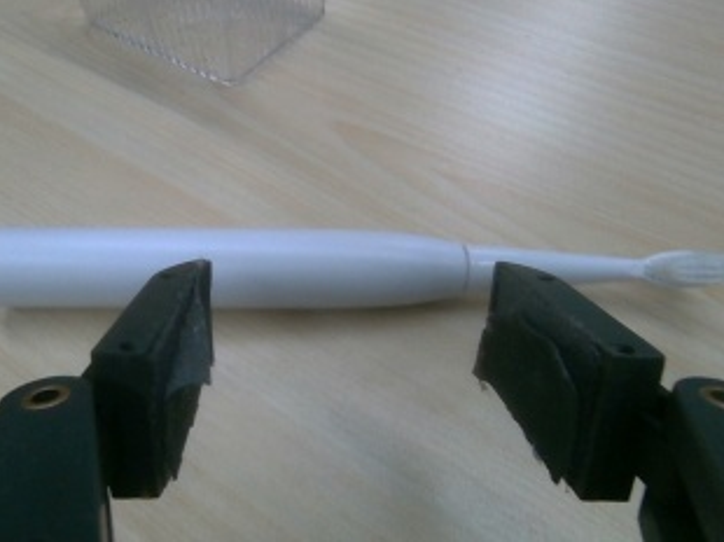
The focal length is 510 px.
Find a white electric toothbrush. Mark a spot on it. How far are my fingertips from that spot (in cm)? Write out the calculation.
Where the fingertips would meet: pixel (342, 300), depth ≈ 11.2 cm
White electric toothbrush: pixel (276, 267), depth ≈ 15.1 cm
Forward = object depth − fingertip depth = 15.1 − 11.2 = 3.9 cm
Right of the fingertips ≈ -1.6 cm
Down from the fingertips ≈ -0.7 cm
Total distance = √(forward² + right² + down²) = √(3.9² + (-1.6)² + (-0.7)²) = 4.3 cm
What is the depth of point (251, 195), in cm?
19.4
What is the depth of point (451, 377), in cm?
15.2
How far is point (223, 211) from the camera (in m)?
0.19
